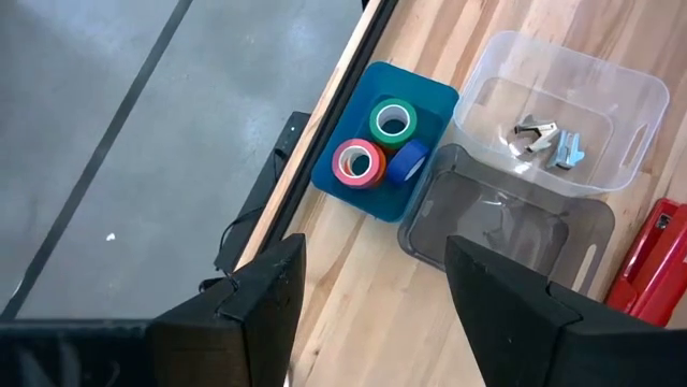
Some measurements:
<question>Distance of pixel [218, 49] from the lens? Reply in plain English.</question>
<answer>The depth of pixel [218, 49] is 163cm.</answer>
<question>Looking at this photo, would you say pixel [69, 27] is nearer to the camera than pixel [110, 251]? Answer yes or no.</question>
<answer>No</answer>
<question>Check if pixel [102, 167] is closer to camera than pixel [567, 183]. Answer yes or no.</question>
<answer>No</answer>
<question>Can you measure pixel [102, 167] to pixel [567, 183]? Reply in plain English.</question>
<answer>distance from pixel [102, 167] to pixel [567, 183] is roughly 186cm</answer>
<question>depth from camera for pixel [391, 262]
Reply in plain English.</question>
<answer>From the lens, pixel [391, 262] is about 46cm away.</answer>
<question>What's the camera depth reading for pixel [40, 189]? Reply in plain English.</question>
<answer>Seen from the camera, pixel [40, 189] lies at a depth of 166cm.</answer>
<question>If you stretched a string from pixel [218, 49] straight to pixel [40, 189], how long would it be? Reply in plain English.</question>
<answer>The estimated distance from pixel [40, 189] to pixel [218, 49] is 110cm.</answer>
